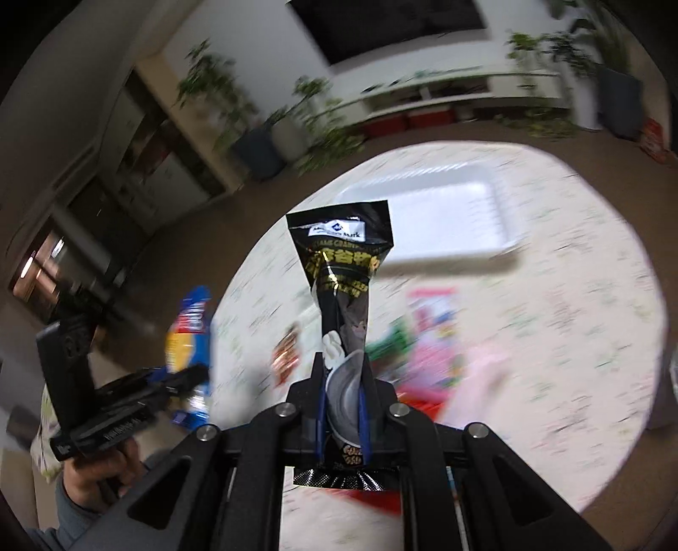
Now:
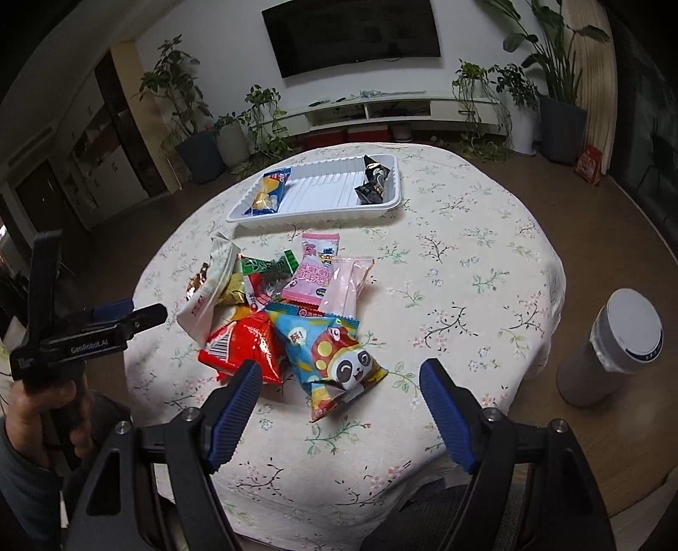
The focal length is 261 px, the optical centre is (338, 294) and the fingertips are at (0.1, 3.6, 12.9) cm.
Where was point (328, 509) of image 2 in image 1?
out of view
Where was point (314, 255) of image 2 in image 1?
[432, 327]
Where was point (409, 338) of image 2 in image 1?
[533, 440]
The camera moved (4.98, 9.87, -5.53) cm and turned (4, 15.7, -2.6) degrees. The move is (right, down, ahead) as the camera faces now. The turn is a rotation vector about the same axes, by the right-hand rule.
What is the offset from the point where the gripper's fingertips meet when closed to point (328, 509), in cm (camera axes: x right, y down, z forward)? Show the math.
Same point in image 1: out of view, so can't triangulate
Depth ~ 15.3 cm
Right of the camera ~ -0.8 cm
Down from the camera ~ 16.9 cm
Offset = (right, down, depth) - fingertips = (-0.8, 16.9, 15.3) - (0.1, 3.6, 12.9) = (-0.9, 13.3, 2.4) cm
Between the fingers? no
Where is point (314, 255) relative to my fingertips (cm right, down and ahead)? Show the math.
Same point in image 1: (432, 327)
Lens distortion: small
Corrected for the turn = (432, 327) rotated by (-4, -15.7, 2.6) degrees = (355, 346)
Disparity in y = 346 - 255 = 91 px
Pixels from centre = 346 - 294 = 52 px
Depth = (focal length * move down - pixels from centre * move ahead) / disparity = (261 * 9.87 - 52 * (-5.53)) / 91 = (2576.07 - (-287.56)) / 91 = 2863.63 / 91 = 31.5 cm
Right of the camera = (x - centre x) * depth / focal length = (314 - 338) * 31.5 / 261 = -2.9 cm
Down from the camera = (y - centre y) * depth / focal length = (255 - 294) * 31.5 / 261 = -4.7 cm
Offset = (right, down, depth) - fingertips = (-2.9, -4.7, 31.5) - (0.1, 3.6, 12.9) = (-3.0, -8.3, 18.6) cm
Between the fingers? no
